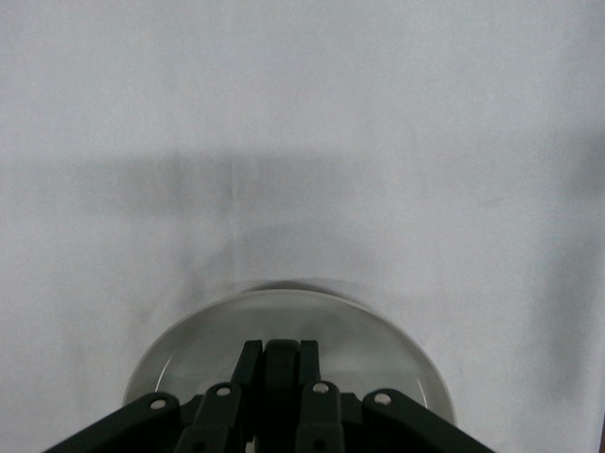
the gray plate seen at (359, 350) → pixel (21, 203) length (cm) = 19.8
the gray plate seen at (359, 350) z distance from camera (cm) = 19.4
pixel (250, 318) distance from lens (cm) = 19.3
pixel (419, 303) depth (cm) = 19.5
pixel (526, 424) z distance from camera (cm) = 20.6
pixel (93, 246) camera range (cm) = 19.7
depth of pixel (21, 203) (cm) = 19.4
